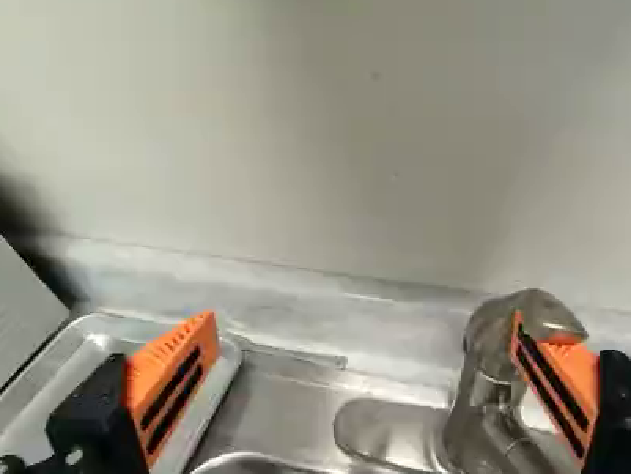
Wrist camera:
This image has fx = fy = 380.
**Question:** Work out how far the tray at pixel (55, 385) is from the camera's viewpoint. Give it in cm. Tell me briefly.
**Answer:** 45.4 cm from the camera.

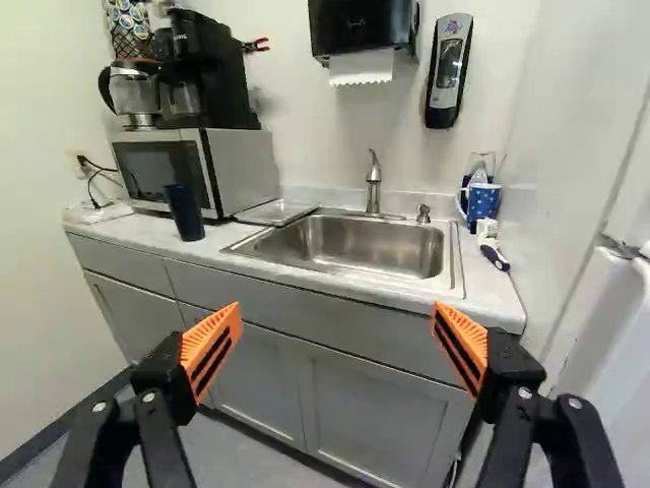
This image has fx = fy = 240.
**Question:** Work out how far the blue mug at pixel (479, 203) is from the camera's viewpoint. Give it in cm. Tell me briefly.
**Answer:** 73.1 cm from the camera.

